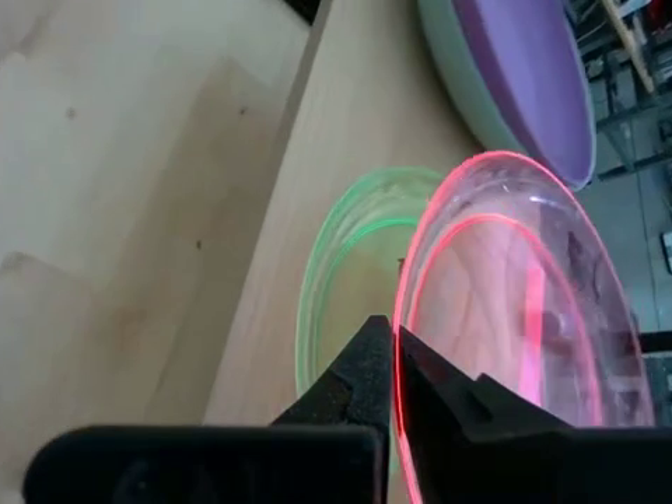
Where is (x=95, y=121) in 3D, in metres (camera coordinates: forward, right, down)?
(0.255, -0.135, -0.073)

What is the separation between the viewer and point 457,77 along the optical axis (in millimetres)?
212

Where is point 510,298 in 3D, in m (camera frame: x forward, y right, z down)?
(0.152, 0.059, 0.016)

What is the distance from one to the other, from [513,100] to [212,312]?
0.664 feet

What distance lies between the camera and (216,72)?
319 millimetres

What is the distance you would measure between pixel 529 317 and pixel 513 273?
1.6 centimetres

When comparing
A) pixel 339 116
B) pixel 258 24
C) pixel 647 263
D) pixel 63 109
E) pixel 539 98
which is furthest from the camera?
pixel 647 263

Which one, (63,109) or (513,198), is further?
(63,109)

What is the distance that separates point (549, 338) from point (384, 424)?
4.67 inches

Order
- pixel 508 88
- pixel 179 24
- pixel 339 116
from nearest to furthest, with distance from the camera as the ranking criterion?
pixel 339 116 < pixel 508 88 < pixel 179 24

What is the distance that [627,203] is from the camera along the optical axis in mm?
4054

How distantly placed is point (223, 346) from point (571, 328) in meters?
0.121

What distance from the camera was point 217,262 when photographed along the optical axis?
0.287 m

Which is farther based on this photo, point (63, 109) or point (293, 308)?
point (63, 109)

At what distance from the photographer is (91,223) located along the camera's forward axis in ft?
0.790

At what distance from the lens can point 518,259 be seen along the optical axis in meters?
0.154

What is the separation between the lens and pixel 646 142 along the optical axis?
146.68 inches

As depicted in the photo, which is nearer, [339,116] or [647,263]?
[339,116]

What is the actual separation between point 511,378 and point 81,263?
0.210m

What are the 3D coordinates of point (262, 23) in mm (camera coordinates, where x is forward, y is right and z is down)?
(361, -58, -182)

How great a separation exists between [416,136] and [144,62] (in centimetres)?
18.4

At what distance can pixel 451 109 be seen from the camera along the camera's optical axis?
237 millimetres

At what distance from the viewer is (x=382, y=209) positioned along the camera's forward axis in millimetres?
176
